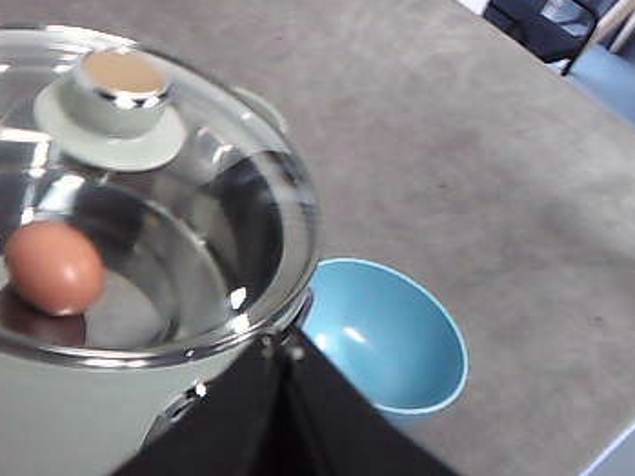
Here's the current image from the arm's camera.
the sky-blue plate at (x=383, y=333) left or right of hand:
right
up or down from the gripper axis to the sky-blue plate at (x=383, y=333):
down
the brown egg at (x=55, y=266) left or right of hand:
left
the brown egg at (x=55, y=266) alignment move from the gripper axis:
left: 11.4 cm, down: 11.2 cm
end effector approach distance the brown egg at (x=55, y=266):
26.2 cm
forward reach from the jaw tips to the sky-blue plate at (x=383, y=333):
36.4 cm
